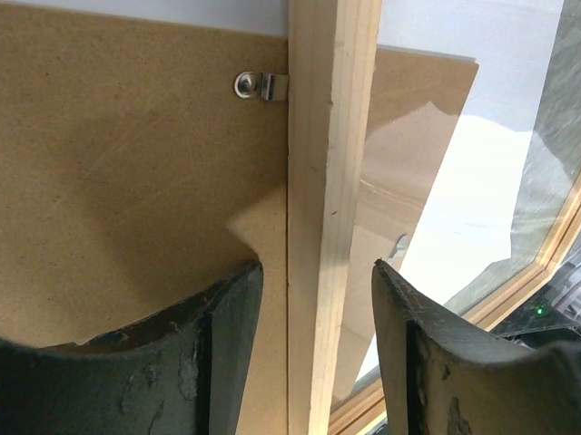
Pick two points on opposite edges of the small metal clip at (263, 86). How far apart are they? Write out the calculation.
Real size ≈ 1.6 cm
Opposite edges: (234, 84), (286, 88)
Apparent size = √((286 - 234)² + (88 - 84)²) = 52 px
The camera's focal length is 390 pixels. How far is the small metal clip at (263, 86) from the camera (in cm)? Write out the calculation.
Depth = focal length × real size / apparent size = 390 × 1.6 / 52 = 12.0 cm
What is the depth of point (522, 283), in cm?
40.4
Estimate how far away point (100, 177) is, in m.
0.100
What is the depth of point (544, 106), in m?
0.237
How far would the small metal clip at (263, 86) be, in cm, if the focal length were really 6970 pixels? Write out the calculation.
Depth = focal length × real size / apparent size = 6970 × 1.6 / 52 = 214.5 cm
